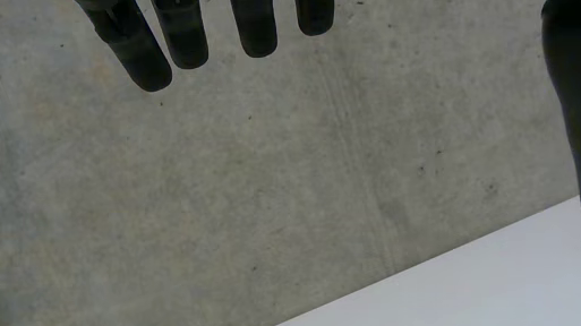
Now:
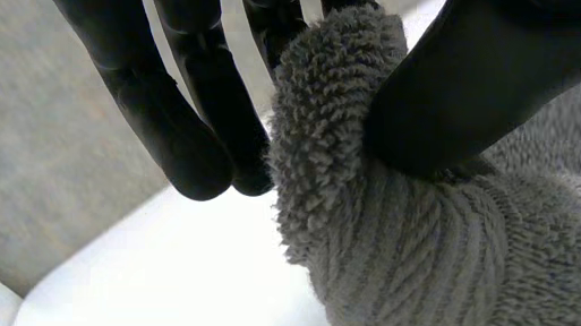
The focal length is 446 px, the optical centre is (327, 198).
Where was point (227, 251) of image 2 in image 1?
out of view
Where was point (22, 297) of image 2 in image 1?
out of view
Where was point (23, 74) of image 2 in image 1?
[132, 228]
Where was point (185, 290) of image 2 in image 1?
out of view
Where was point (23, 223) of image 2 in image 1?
out of view
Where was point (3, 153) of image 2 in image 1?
[89, 289]
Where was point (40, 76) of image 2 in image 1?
[145, 233]
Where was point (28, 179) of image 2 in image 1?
[100, 316]
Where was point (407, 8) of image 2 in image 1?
[474, 235]
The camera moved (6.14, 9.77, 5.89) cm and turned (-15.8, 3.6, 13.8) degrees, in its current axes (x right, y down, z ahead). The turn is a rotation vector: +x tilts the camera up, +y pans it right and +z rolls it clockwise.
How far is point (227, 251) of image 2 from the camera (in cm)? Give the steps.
Same point in image 1: out of view, so can't triangulate
Depth by eye ~ 42.6 cm
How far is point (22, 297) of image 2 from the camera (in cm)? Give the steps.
Same point in image 1: out of view, so can't triangulate
Depth by eye ~ 63.0 cm
